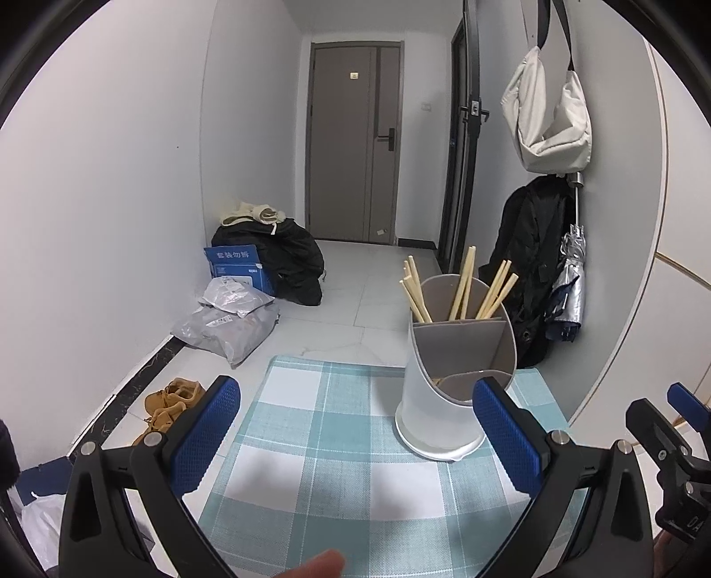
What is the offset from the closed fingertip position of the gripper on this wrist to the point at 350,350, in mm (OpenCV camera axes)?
(-19, 157, 991)

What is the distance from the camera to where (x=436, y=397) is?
0.220 metres

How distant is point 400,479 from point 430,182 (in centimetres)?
242.3

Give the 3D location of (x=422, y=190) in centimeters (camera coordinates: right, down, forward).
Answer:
(60.2, -101.3, 226.6)

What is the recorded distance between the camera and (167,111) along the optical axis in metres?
0.681

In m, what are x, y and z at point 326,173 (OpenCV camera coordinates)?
(-0.261, -1.196, 2.324)

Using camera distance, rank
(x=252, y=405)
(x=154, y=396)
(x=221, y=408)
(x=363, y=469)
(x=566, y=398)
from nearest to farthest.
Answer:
1. (x=221, y=408)
2. (x=363, y=469)
3. (x=252, y=405)
4. (x=566, y=398)
5. (x=154, y=396)

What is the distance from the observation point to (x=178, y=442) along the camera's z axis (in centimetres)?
6.0

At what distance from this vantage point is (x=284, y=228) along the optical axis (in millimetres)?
1257

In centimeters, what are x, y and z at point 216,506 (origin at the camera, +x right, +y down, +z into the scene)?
(-13.6, 19.9, 18.9)

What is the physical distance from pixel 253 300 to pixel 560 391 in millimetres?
1154

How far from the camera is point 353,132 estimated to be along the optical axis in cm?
210.1

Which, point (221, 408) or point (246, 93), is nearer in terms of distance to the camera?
point (221, 408)

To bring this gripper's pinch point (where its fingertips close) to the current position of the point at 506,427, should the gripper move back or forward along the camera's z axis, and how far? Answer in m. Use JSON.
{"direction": "back", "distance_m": 0.055}

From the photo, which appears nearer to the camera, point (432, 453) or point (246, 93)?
point (432, 453)

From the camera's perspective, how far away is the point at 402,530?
0.618ft

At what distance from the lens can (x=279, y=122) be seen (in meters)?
1.733

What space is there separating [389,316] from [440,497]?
3.831 feet

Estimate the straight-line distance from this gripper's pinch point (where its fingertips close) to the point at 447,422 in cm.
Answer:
15.0

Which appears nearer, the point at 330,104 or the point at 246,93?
the point at 246,93

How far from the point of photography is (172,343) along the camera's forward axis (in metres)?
0.967

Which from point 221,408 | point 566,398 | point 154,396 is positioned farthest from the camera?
point 154,396

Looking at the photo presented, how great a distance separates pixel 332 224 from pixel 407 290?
2438 mm

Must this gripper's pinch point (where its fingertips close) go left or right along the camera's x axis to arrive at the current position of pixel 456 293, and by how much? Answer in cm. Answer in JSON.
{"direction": "right", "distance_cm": 10.9}

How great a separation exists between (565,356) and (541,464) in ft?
1.859

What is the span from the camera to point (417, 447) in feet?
0.867

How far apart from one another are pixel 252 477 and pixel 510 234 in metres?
0.671
